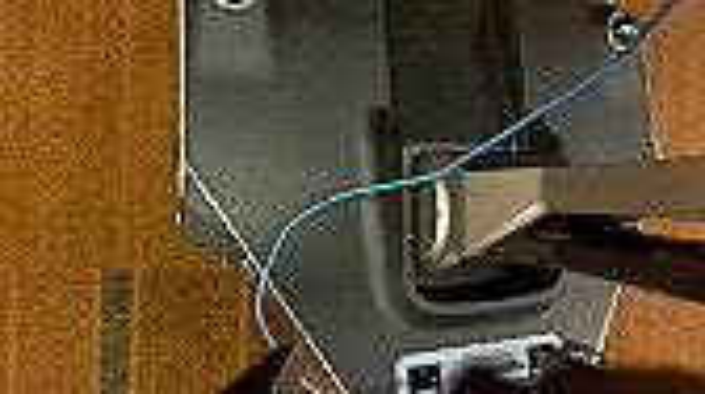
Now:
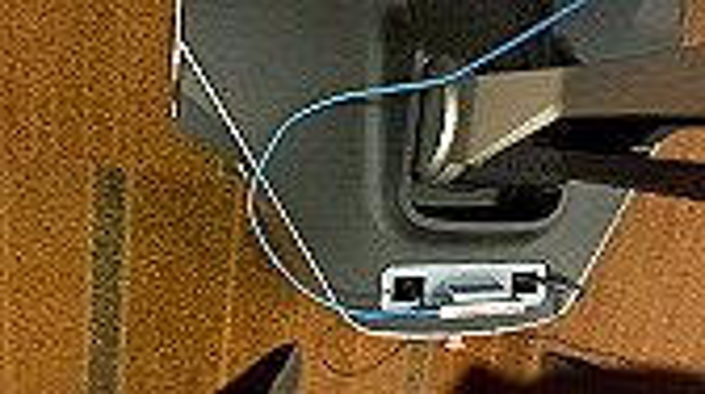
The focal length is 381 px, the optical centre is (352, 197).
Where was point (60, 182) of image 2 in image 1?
[68, 291]
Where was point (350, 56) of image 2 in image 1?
[342, 157]
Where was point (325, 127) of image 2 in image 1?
[325, 226]
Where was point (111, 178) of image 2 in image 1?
[118, 282]
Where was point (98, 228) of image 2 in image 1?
[106, 333]
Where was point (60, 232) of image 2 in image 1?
[68, 343]
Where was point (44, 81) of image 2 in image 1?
[53, 196]
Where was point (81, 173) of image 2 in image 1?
[89, 280]
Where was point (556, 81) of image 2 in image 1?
[536, 180]
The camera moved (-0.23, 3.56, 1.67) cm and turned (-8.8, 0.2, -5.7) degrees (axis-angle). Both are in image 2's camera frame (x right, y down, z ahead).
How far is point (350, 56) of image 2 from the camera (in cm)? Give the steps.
Same point in image 1: (342, 157)
Lens distortion: small
Corrected for the turn = (342, 157) rotated by (8.8, -0.2, 5.7) degrees = (347, 96)
Shift in y = 96 - 56 = 40 px
Pixels from centre = 96 - 197 = -101 px
Depth = (focal length * move down - pixels from centre * move ahead) / shift = (381 * 3.56 - (-101) * 1.67) / 40 = (1356.36 - (-168.67)) / 40 = 1525.03 / 40 = 38.1 cm
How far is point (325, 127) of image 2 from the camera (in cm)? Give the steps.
Same point in image 1: (325, 226)
Lens distortion: small
Corrected for the turn = (325, 226) rotated by (8.8, -0.2, 5.7) degrees = (324, 165)
Shift in y = 165 - 127 = 38 px
Pixels from centre = 165 - 197 = -32 px
Depth = (focal length * move down - pixels from centre * move ahead) / shift = (381 * 3.56 - (-32) * 1.67) / 38 = (1356.36 - (-53.44)) / 38 = 1409.8 / 38 = 37.1 cm
